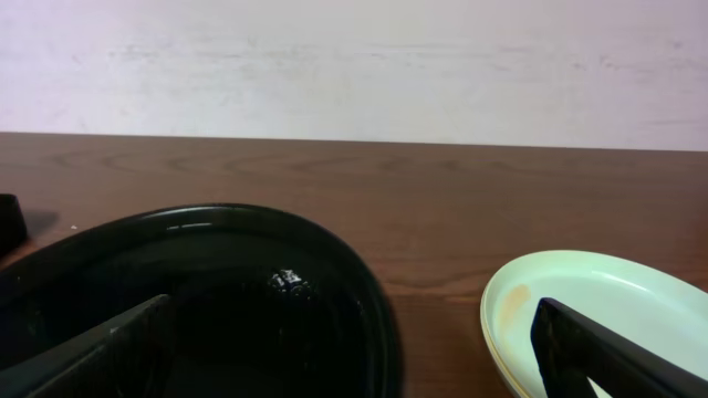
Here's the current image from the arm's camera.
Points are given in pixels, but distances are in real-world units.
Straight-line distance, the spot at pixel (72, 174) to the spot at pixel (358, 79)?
0.448m

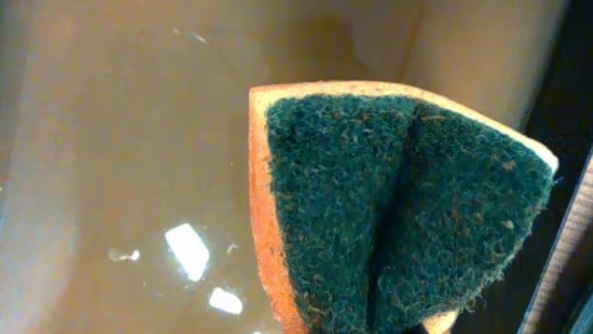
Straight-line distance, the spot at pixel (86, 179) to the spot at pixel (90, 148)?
0.011m

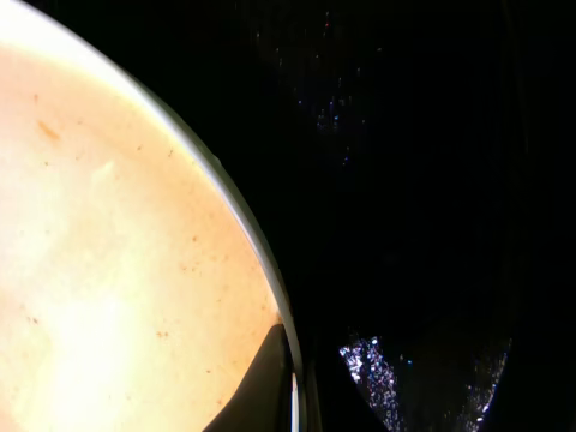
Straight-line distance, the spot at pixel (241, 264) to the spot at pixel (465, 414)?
0.070m

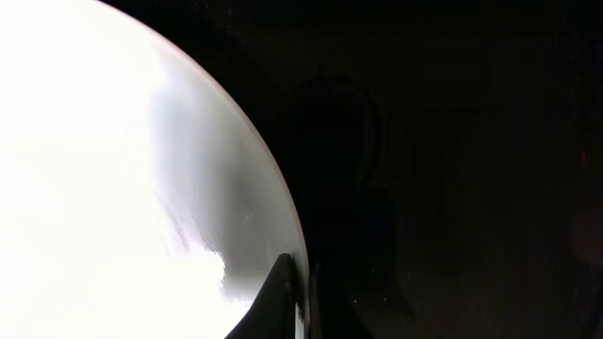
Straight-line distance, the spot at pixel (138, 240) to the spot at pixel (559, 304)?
0.143m

